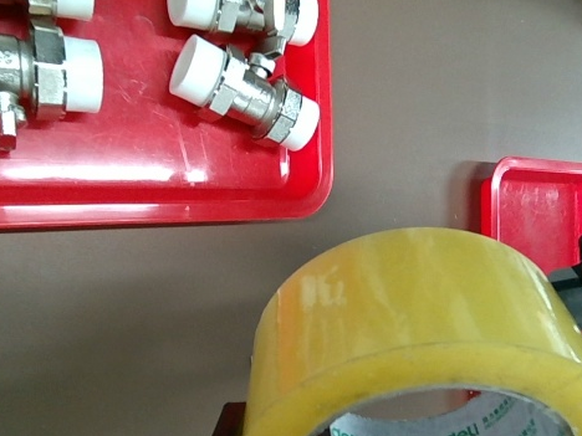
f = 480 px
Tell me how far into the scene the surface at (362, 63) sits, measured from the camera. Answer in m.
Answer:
0.457m
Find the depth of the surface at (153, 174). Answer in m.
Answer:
0.343m
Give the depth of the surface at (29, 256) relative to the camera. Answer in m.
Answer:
0.299m
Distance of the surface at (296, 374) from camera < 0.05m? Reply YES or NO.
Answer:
NO
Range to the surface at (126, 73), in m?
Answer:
0.334m
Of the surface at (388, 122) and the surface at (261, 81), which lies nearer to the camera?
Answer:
The surface at (261, 81)
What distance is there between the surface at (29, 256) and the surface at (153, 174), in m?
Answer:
0.095m
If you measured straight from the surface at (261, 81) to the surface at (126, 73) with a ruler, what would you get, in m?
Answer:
0.091m
